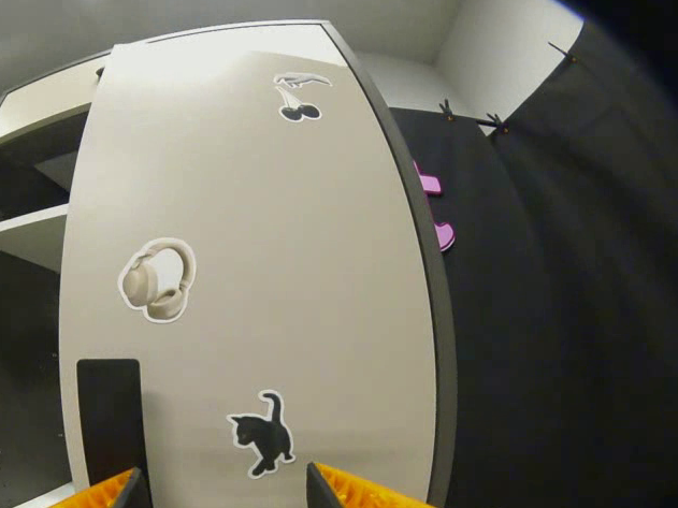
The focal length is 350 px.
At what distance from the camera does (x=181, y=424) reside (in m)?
0.179

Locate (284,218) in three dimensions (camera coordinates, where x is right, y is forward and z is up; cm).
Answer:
(-3.9, 24.7, 2.9)

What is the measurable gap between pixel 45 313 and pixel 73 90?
0.404 meters

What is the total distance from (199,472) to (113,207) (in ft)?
0.771

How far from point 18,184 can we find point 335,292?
19.45 inches

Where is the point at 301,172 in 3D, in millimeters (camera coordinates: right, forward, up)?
(-26, 266, 73)

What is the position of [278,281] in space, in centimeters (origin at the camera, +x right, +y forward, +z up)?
(-4.0, 22.9, -2.1)

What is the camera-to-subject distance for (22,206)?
0.345 meters

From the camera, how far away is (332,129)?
0.957ft

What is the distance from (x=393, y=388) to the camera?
0.720ft

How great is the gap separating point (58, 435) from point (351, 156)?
630 mm

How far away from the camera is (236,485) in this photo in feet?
0.563

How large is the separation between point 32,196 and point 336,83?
479 mm

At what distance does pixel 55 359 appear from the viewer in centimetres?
39.3

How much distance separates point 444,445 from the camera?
0.214 m

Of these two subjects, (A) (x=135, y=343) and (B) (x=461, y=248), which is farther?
(B) (x=461, y=248)

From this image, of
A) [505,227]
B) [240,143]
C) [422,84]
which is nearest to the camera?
[240,143]

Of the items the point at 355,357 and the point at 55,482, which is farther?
the point at 55,482

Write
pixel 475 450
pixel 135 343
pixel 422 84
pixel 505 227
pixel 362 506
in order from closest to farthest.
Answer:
pixel 362 506
pixel 135 343
pixel 475 450
pixel 505 227
pixel 422 84

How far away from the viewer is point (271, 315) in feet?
0.720

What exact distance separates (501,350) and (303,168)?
694mm

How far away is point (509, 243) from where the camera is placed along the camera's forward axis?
82.5 centimetres

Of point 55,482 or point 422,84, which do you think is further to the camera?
point 422,84
